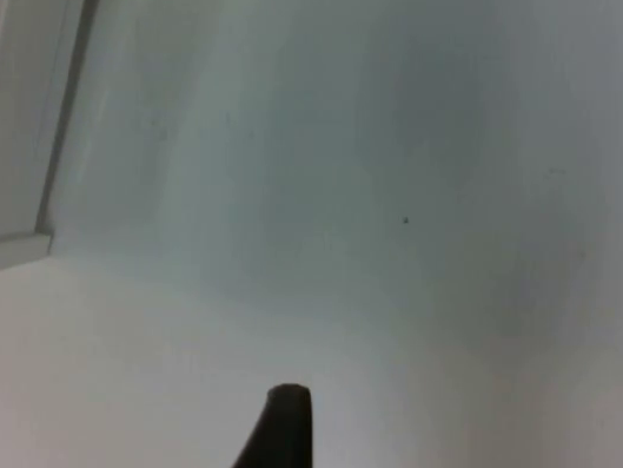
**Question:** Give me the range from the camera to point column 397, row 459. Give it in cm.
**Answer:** Roughly 29.9 cm

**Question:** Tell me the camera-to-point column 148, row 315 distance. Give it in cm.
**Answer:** Roughly 31.0 cm

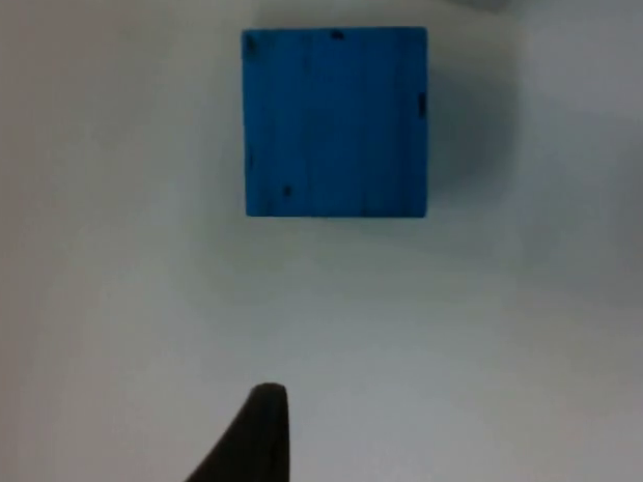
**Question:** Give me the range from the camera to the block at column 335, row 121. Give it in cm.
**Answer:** Roughly 17.1 cm

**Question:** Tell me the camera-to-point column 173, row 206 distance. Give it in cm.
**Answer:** Roughly 22.5 cm

